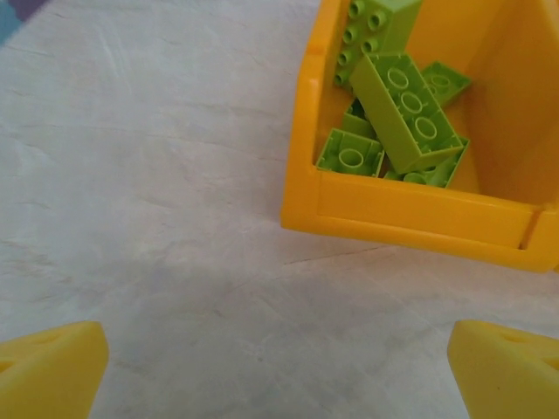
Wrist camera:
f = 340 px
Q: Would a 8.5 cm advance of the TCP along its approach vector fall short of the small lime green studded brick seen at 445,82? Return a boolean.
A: true
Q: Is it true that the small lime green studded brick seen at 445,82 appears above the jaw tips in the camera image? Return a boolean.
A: true
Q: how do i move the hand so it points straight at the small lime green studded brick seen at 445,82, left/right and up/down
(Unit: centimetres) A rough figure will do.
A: right by 12 cm / up by 5 cm
